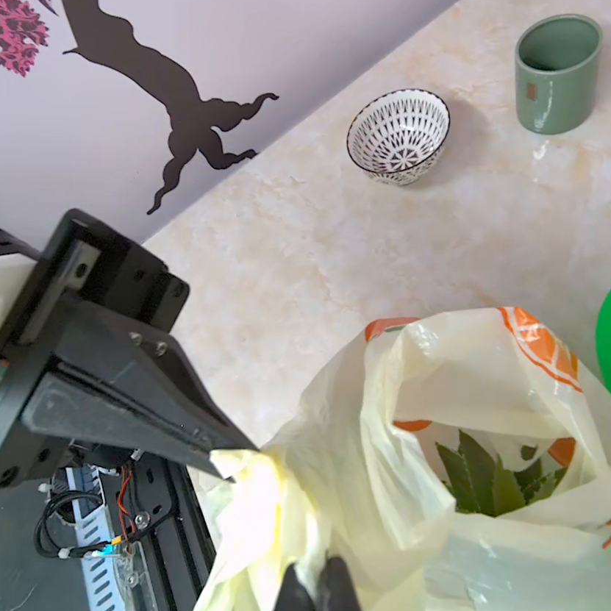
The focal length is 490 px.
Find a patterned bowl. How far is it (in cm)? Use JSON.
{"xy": [398, 131], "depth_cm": 59.1}
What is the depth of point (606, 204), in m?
0.487
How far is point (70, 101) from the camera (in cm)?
60.7
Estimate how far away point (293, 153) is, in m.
0.674
